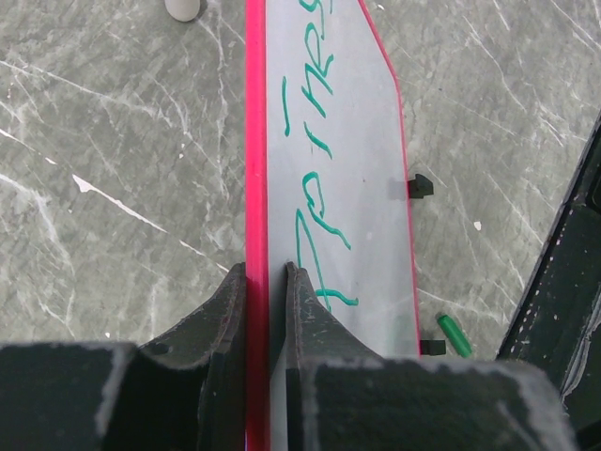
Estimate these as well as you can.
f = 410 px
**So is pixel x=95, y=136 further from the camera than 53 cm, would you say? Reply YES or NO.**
NO

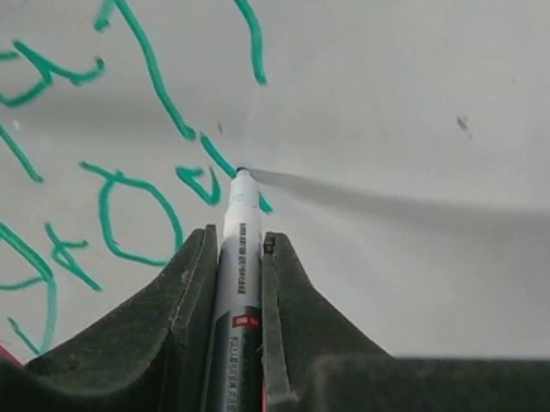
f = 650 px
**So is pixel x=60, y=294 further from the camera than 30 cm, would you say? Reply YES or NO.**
NO

